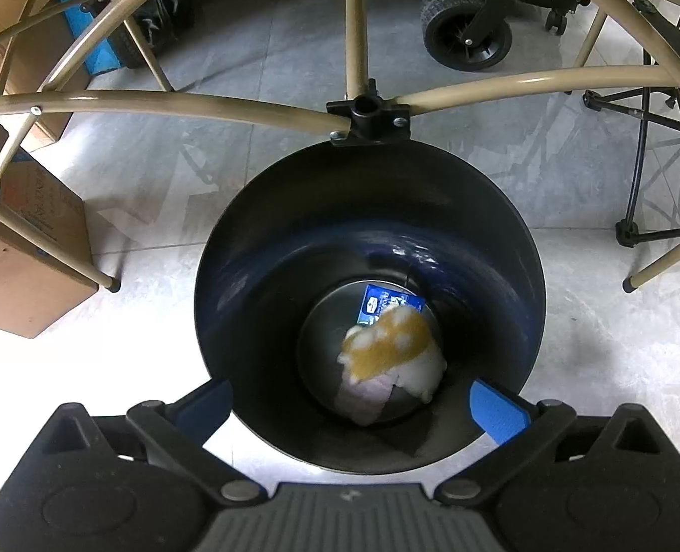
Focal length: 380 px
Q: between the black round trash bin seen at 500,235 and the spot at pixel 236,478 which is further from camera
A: The black round trash bin seen at 500,235
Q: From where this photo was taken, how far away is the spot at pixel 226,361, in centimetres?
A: About 22.6 centimetres
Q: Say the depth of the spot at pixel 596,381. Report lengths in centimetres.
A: About 42.2 centimetres
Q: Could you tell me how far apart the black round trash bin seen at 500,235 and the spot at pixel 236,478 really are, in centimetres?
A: About 22.7 centimetres
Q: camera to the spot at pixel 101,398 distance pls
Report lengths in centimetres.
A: About 47.5 centimetres
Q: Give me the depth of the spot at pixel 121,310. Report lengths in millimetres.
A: About 520 millimetres
